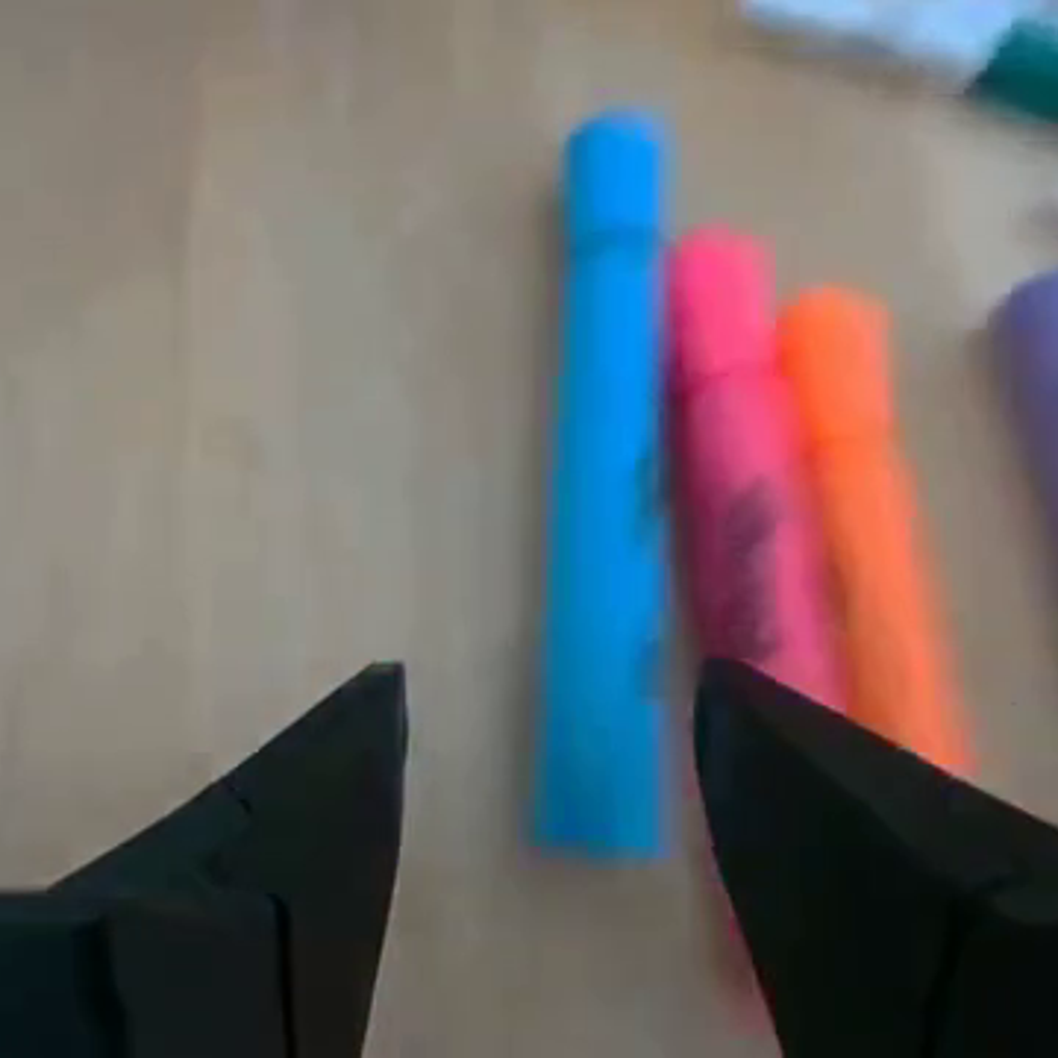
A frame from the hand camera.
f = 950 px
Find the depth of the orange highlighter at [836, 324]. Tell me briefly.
From the viewpoint of this photo, the orange highlighter at [836, 324] is 15.3 cm away.

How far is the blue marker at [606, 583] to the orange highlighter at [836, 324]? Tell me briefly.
From the blue marker at [606, 583] to the orange highlighter at [836, 324] it is 6.2 cm.

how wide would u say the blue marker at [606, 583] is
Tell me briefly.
The blue marker at [606, 583] measures 1.5 cm across.

